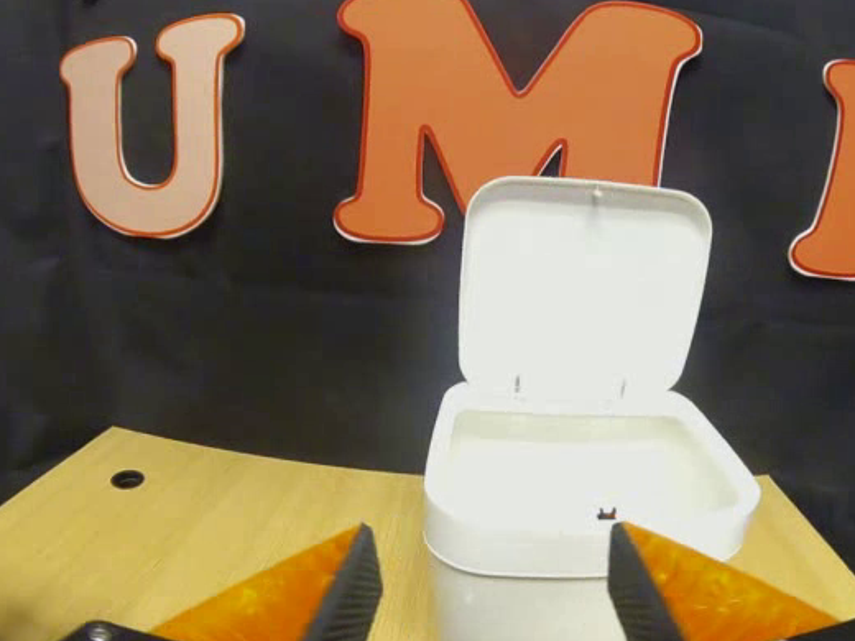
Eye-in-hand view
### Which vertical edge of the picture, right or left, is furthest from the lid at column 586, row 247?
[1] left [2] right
[1] left

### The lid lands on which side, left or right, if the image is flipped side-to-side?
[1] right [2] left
[2] left

